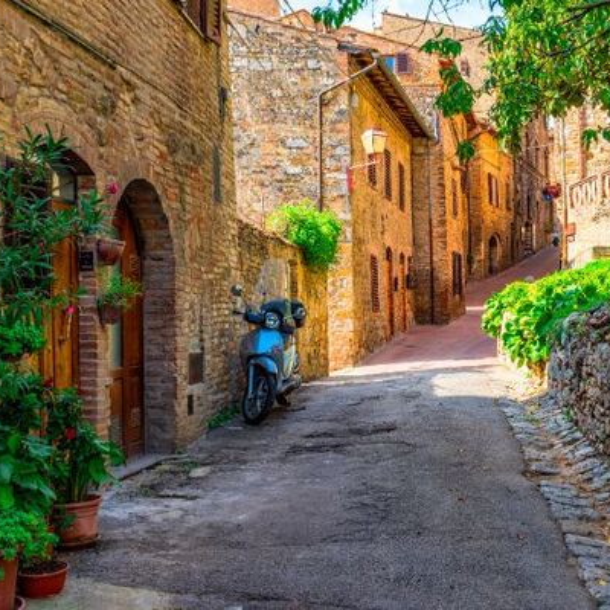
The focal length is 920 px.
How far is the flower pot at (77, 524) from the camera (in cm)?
476.2
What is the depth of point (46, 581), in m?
3.986
